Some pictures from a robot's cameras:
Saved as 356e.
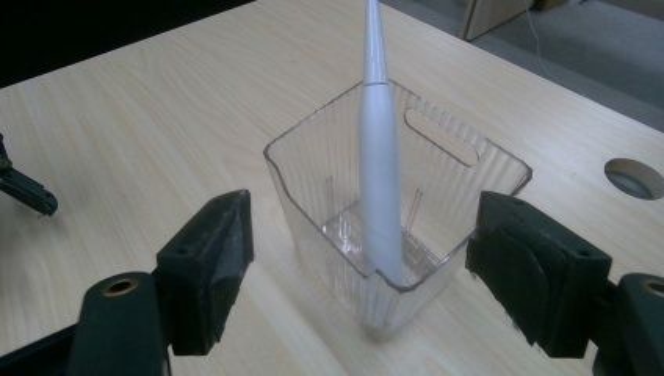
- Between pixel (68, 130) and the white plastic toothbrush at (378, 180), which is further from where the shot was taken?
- Pixel (68, 130)
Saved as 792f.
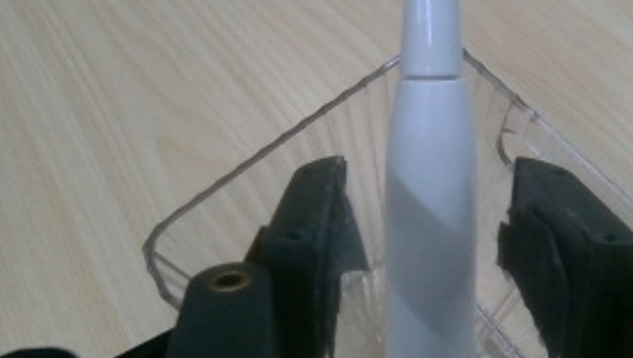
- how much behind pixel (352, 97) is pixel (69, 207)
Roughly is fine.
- About 6 inches
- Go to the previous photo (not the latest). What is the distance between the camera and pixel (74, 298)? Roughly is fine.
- About 10 inches
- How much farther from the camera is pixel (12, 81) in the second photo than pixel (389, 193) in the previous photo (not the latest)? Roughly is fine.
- 4 inches
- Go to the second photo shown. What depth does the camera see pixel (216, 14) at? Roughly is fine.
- About 12 inches
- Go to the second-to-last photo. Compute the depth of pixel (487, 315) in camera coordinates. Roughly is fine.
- About 9 inches
